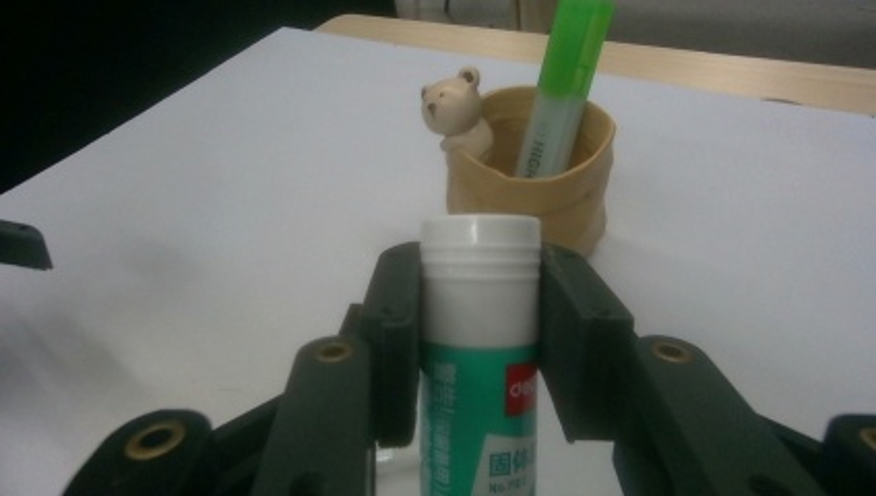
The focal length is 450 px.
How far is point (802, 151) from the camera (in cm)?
27.5
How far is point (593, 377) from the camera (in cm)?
6.9
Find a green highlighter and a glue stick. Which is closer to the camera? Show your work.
Green highlighter: at (562, 71), depth ≈ 19.8 cm
Glue stick: at (478, 342), depth ≈ 7.3 cm
Depths: 7.3 < 19.8
Closer: glue stick
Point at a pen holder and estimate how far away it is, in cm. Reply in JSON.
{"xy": [538, 187], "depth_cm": 18.5}
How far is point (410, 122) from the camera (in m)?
0.374
